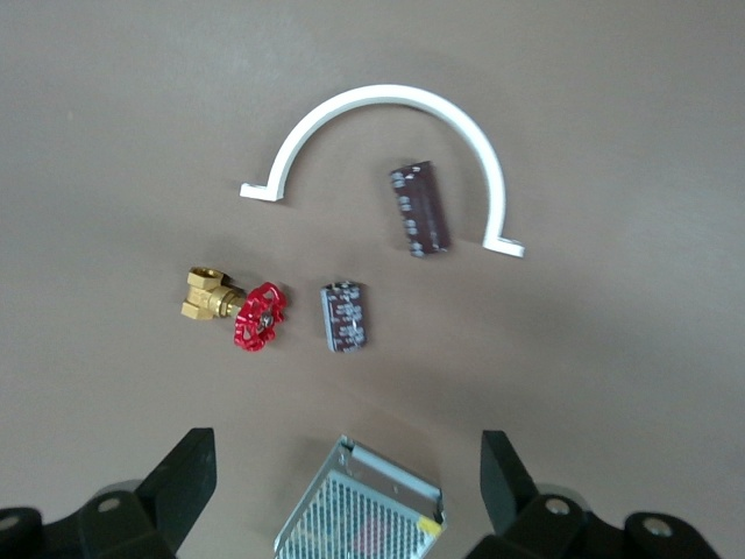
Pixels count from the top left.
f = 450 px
1. How far away from the fingertips is the dark brown electrolytic capacitor at column 414, row 186? Reply in plain English.
I estimate 18.9 cm.
2. Side of the white curved clamp with respect to the end effector: left or right? Reply in plain English.
Right for the white curved clamp.
3. Along the gripper's pointing direction, how far is the fingertip plane from the white curved clamp? Reply in plain English.
I'd say 14.4 cm.
